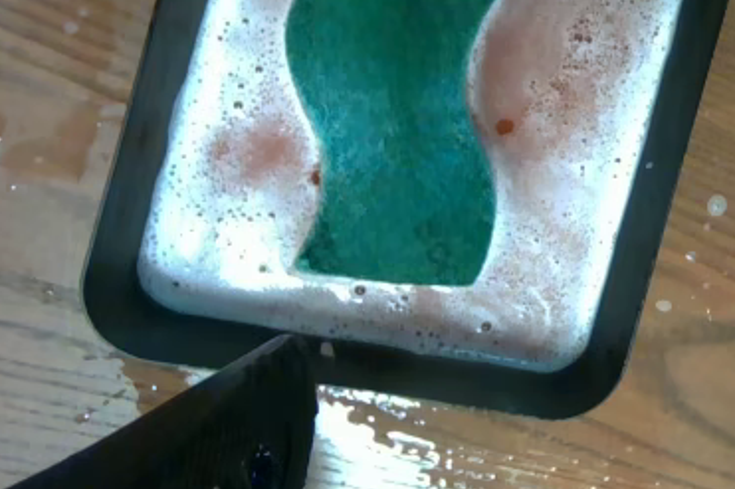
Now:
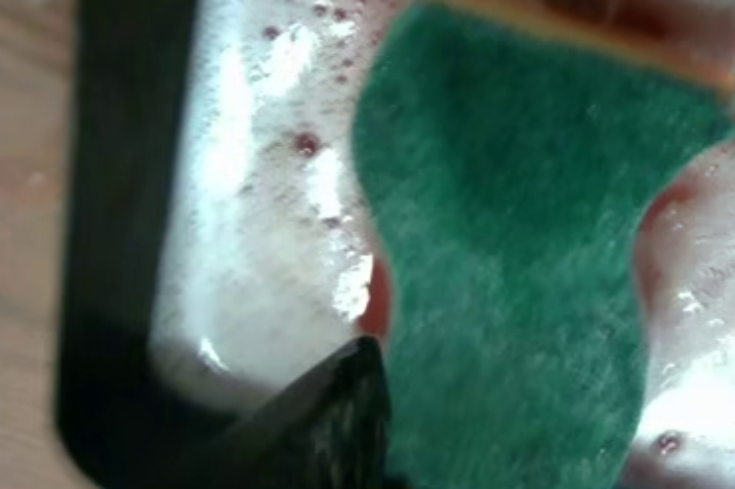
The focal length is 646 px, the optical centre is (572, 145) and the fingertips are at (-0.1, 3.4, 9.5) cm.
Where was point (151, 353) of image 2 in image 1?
[138, 269]
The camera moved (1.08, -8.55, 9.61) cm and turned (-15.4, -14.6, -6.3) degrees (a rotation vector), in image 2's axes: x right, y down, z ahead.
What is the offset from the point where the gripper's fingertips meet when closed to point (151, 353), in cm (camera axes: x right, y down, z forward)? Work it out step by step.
Same point in image 1: (138, 269)
Lens distortion: small
Corrected for the turn = (138, 269) rotated by (15.4, 14.6, 6.3) degrees = (347, 55)
Parallax in y = 55 - 353 = -298 px
Pixels from centre = 55 - 145 = -90 px
Depth = (focal length * move down - pixels from centre * move ahead) / parallax = (646 * (-8.55) - (-90) * 9.61) / (-298) = (-5523.3 - (-864.9)) / (-298) = -4658.4 / (-298) = 15.6 cm
Right of the camera: about -10.3 cm
Down from the camera: about 5.1 cm
From the fingertips = (right, down, depth) - fingertips = (-10.3, 5.1, 15.6) - (-0.1, 3.4, 9.5) = (-10.2, 1.7, 6.1) cm
Between the fingers? no
